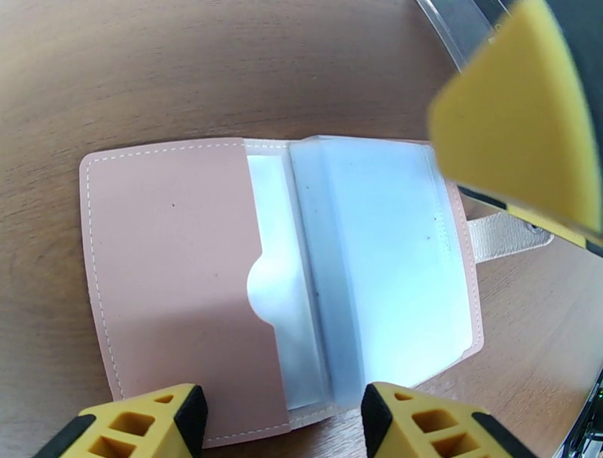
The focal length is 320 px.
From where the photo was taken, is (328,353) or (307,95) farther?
(307,95)

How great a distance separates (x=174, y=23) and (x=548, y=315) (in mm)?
287

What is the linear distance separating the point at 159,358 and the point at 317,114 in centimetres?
10.8

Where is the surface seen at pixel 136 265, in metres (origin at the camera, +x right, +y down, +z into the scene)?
(-0.047, 0.009, 0.091)

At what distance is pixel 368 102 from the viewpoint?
13.4 centimetres

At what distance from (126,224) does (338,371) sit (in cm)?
8.5

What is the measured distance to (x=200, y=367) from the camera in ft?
0.297

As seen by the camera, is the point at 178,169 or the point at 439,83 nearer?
the point at 178,169

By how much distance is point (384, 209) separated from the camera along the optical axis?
0.106 m

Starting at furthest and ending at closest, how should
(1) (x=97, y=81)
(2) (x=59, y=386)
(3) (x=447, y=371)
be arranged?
(3) (x=447, y=371)
(1) (x=97, y=81)
(2) (x=59, y=386)

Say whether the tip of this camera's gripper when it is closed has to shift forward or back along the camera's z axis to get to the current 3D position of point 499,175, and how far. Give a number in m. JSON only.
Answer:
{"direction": "back", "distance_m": 0.048}

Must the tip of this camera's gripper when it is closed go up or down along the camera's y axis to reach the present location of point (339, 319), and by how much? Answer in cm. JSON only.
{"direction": "up", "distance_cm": 2.2}

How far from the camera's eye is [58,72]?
93mm

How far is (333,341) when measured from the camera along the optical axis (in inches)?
4.00

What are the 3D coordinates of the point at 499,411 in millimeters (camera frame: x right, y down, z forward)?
(126, 104, 132)

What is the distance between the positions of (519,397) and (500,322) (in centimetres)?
6.6

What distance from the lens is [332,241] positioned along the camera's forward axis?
101 mm

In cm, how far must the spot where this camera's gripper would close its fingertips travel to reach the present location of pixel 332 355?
1.9

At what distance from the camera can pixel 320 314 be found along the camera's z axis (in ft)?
0.344

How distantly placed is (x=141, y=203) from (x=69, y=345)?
0.055 metres

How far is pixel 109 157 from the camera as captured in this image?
9.4 cm

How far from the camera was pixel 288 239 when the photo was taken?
0.109 m

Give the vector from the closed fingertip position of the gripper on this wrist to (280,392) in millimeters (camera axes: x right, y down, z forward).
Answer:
(-5, 3, 6)

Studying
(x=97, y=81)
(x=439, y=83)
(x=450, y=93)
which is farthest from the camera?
(x=439, y=83)

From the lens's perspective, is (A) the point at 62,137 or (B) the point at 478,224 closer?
(A) the point at 62,137

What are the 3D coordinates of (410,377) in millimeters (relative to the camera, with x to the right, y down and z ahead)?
(44, 50, 100)

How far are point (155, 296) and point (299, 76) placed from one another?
10.5cm
